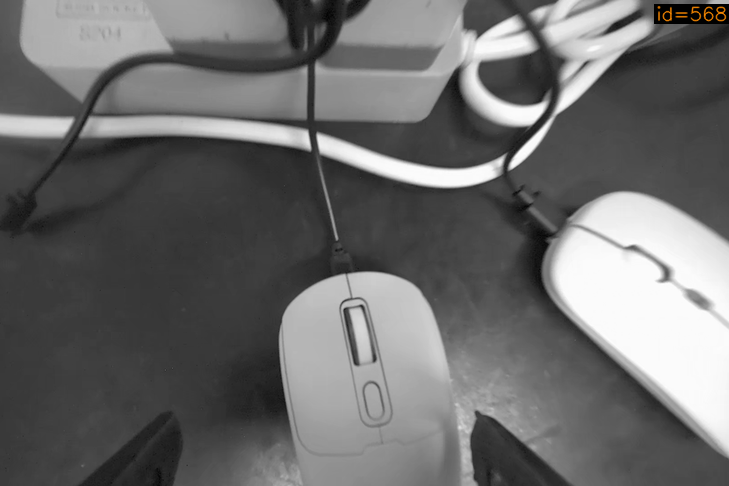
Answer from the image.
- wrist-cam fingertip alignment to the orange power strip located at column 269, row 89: 2.0 centimetres left and 9.1 centimetres up
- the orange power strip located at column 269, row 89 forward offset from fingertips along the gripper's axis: 6.8 centimetres
